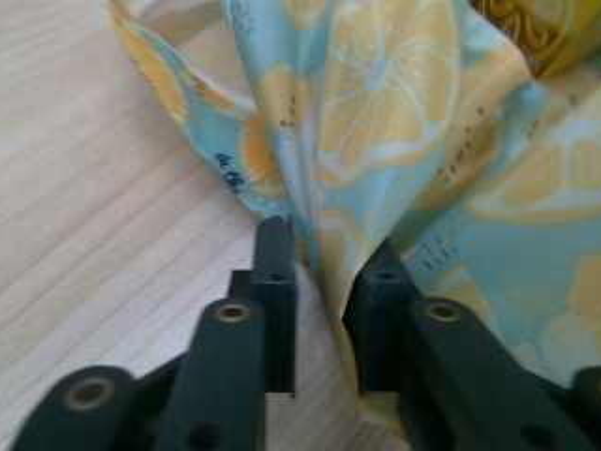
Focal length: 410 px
**Point (36,186) closer than 22 centimetres to the lens?**
Yes

**Point (124,143) closer than 20 centimetres to the lens?**
Yes

**Point (200,207) closer than 20 centimetres to the lens?**
Yes

**Point (211,232) closer than 8.3 centimetres to the lens?**
No

